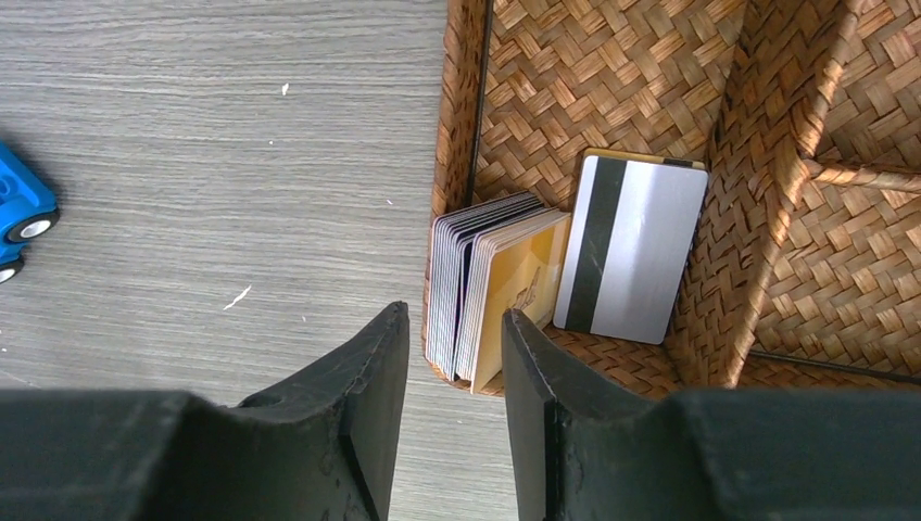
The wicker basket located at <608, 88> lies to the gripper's right.
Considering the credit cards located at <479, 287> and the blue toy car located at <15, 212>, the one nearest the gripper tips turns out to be the credit cards.
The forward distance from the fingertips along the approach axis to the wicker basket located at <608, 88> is 11.0 cm.
